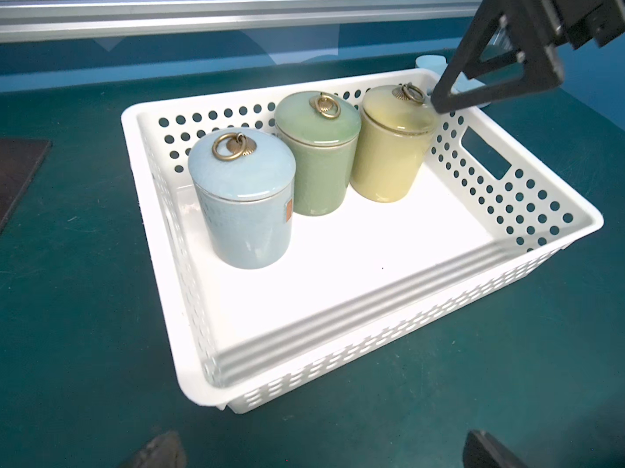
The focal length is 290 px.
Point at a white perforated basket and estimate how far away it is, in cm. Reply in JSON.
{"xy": [380, 265], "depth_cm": 28.5}
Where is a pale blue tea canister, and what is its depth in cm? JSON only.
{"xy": [240, 163], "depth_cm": 20.6}
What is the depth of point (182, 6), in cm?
35.6
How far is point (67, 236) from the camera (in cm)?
26.6
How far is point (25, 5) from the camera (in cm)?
30.0
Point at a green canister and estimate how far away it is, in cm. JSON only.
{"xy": [319, 123], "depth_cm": 24.2}
